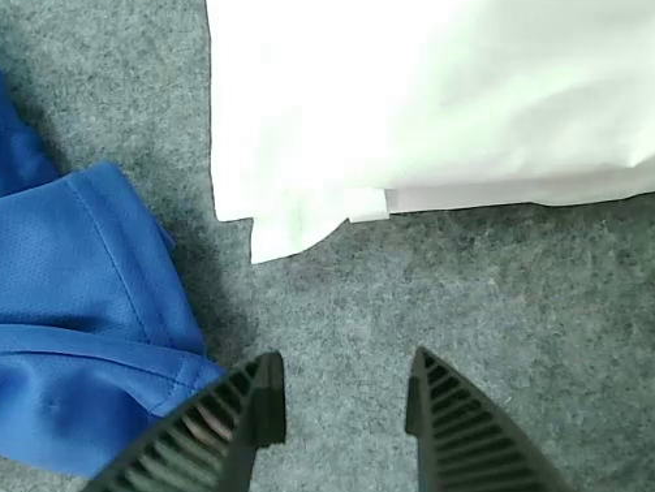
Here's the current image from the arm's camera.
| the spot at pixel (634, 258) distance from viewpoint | 204 mm |
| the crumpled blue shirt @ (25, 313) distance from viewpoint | 186 mm |
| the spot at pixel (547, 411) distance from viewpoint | 210 mm |
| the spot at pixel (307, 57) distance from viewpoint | 210 mm |
